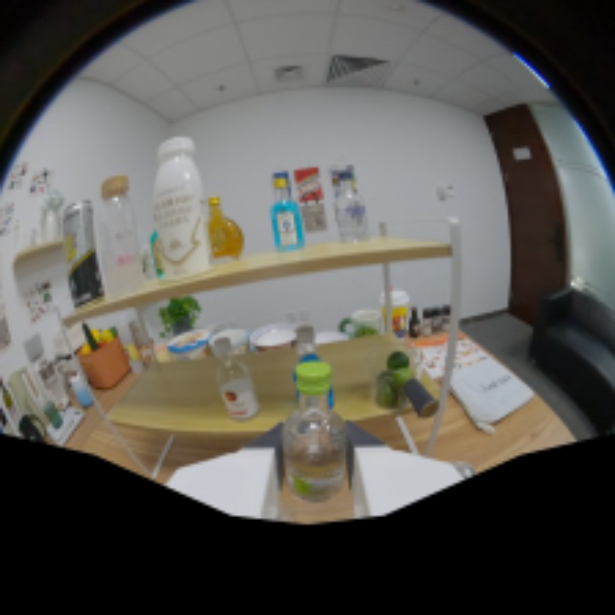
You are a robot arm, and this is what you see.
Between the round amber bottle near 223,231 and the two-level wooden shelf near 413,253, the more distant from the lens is the round amber bottle.
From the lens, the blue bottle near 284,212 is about 11.0 inches away.
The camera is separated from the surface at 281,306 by 82.7 inches.
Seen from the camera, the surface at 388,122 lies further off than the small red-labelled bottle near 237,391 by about 54.2 inches.
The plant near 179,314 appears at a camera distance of 52.8 inches.
